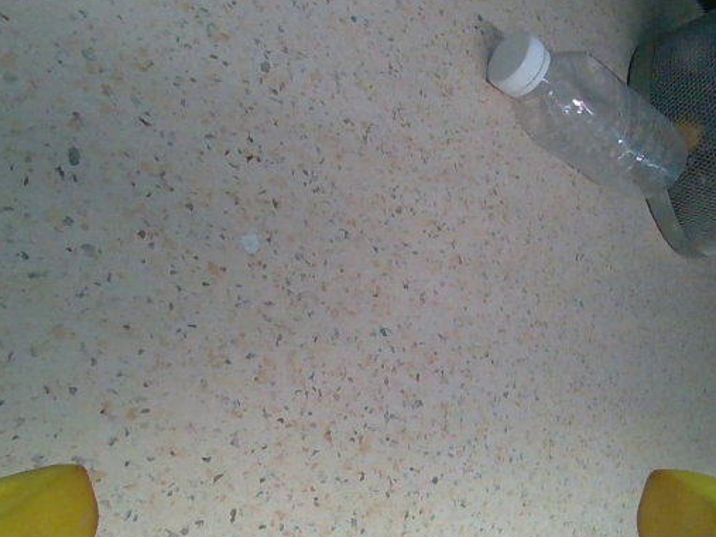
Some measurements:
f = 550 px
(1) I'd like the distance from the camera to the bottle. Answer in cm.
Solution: 32.2 centimeters
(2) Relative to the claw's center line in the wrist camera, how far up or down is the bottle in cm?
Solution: 2.3 centimeters up
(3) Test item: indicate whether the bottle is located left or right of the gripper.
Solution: right
